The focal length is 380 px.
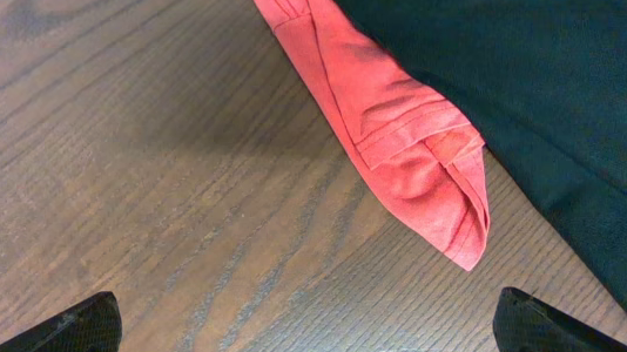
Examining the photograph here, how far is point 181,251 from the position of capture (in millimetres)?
233

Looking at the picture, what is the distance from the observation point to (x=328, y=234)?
23.0 centimetres

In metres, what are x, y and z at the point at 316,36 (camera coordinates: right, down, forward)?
(0.002, -0.087, 0.240)

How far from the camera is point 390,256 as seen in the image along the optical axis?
22.6cm

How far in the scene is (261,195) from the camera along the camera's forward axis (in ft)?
0.775

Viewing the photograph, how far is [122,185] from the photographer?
0.242 metres

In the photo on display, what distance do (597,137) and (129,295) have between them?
11.63 inches

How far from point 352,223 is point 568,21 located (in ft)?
0.589

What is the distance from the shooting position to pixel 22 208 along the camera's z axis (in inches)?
9.54

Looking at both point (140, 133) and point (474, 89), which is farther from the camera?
point (140, 133)

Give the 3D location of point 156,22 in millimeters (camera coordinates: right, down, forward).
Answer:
(-107, -105, 258)

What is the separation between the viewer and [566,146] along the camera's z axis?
0.224 metres

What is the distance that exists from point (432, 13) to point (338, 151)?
10.2cm

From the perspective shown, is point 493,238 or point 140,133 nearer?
point 493,238

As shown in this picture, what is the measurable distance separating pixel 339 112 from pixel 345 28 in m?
0.053

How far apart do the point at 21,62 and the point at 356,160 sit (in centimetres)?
24.0

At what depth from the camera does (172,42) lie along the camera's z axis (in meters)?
0.255

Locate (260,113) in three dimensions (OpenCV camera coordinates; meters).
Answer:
(-0.034, -0.040, 0.244)

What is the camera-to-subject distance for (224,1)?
0.846ft

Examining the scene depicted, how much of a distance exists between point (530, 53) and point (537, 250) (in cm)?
11.7
